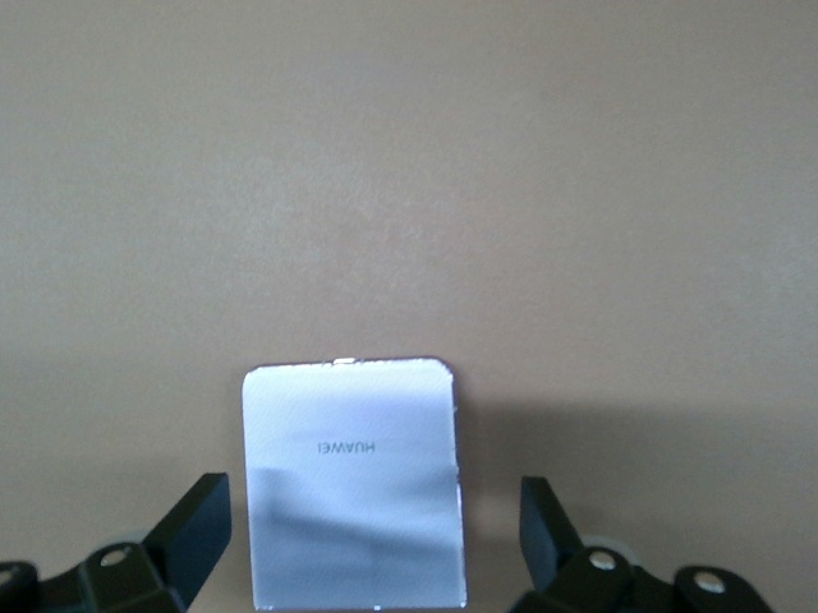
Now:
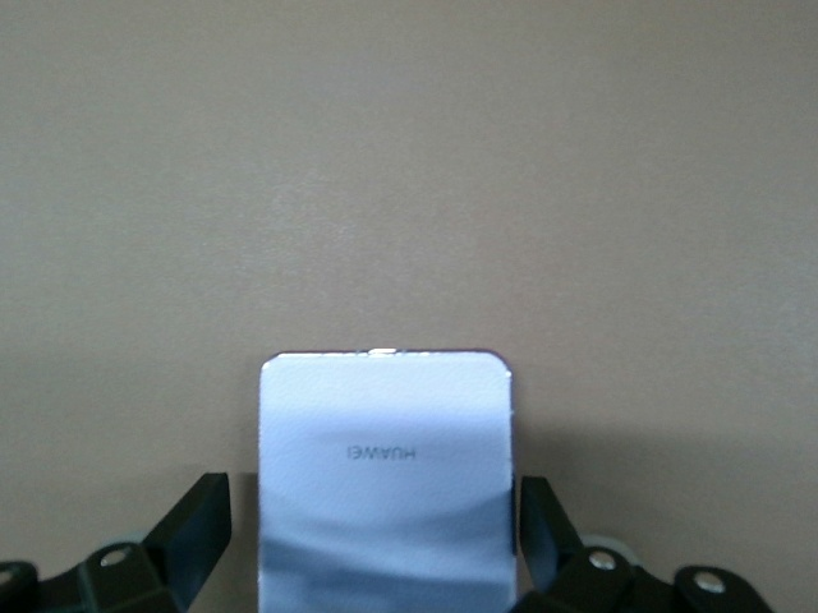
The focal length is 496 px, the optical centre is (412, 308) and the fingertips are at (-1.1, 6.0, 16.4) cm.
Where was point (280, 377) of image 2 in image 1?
[258, 387]
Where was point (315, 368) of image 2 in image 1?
[287, 379]
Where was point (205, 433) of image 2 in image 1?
[199, 434]
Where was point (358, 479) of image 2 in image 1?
[328, 470]
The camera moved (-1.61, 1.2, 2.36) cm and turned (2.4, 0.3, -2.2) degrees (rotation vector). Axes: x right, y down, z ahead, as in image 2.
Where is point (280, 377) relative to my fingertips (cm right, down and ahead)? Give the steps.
Match in image 1: (258, 387)
Lens distortion: small
With the camera's turn undone = (258, 387) rotated by (-2.4, -0.3, 2.2) degrees = (251, 403)
Shift in x = 251 - 280 = -29 px
Pixels from centre = 251 - 412 = -161 px
Depth = (focal length * move right - pixels from centre * move ahead) / shift = (496 * (-1.61) - (-161) * 2.36) / (-29) = (-798.56 - (-379.96)) / (-29) = -418.6 / (-29) = 14.4 cm
Right of the camera = (x - centre x) * depth / focal length = (280 - 412) * 14.4 / 496 = -3.8 cm
Down from the camera = (y - centre y) * depth / focal length = (377 - 308) * 14.4 / 496 = 2.0 cm
From the fingertips = (right, down, depth) - fingertips = (-3.8, 2.0, 14.4) - (-1.1, 6.0, 16.4) = (-2.7, -4.0, -2.0) cm
Between the fingers? no
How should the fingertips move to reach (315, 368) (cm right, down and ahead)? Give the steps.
Match in image 1: (287, 379)
Lens distortion: small
With the camera's turn undone = (287, 379) rotated by (-2.4, -0.3, 2.2) degrees = (280, 395)
Shift in x = 280 - 315 = -35 px
Pixels from centre = 280 - 412 = -132 px
Depth = (focal length * move right - pixels from centre * move ahead) / shift = (496 * (-1.61) - (-132) * 2.36) / (-35) = (-798.56 - (-311.52)) / (-35) = -487.04 / (-35) = 13.9 cm
Right of the camera = (x - centre x) * depth / focal length = (315 - 412) * 13.9 / 496 = -2.7 cm
Down from the camera = (y - centre y) * depth / focal length = (368 - 308) * 13.9 / 496 = 1.7 cm
From the fingertips = (right, down, depth) - fingertips = (-2.7, 1.7, 13.9) - (-1.1, 6.0, 16.4) = (-1.6, -4.3, -2.5) cm
Between the fingers? no
